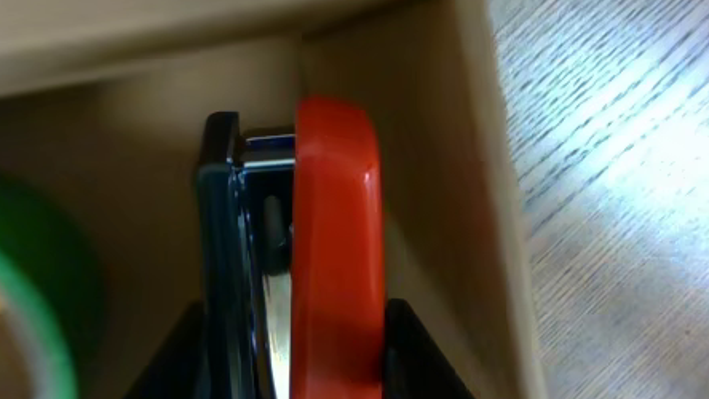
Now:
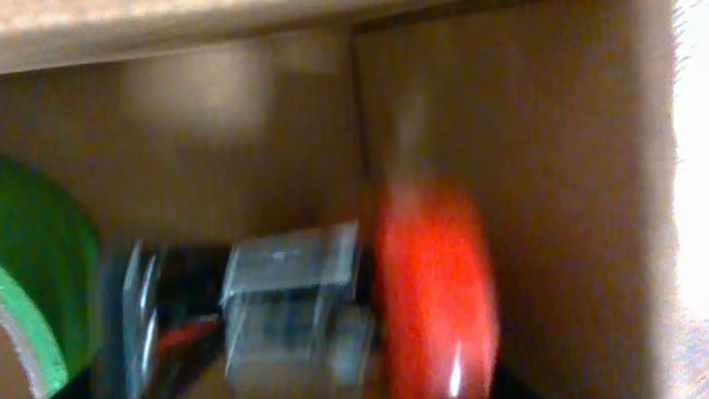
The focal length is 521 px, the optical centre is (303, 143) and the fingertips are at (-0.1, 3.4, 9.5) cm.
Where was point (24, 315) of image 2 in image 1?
[24, 299]
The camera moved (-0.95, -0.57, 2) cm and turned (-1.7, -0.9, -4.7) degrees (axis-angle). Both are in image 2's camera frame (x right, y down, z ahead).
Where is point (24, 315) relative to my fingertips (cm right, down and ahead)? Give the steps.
Match in image 1: (24, 299)
Lens distortion: small
Corrected for the turn = (24, 299) rotated by (1.7, 0.9, 4.7) degrees = (26, 259)
Parallax in y = 259 − 315 = -56 px
Pixels from centre = 259 − 143 = 116 px
Depth = (focal length × move down − pixels from centre × move ahead) ÷ parallax = (521 × (-0.57) − 116 × 2) ÷ (-56) = (-296.97 − 232) ÷ (-56) = -528.97 ÷ (-56) = 9.4 cm
Right of the camera = (x − centre x) × depth ÷ focal length = (24 − 303) × 9.4 ÷ 521 = -5.0 cm
Down from the camera = (y − centre y) × depth ÷ focal length = (315 − 143) × 9.4 ÷ 521 = 3.1 cm
From the fingertips = (right, down, depth) − fingertips = (-5.0, 3.1, 9.4) − (-0.1, 3.4, 9.5) = (-4.9, -0.3, -0.1) cm
Between the fingers? no
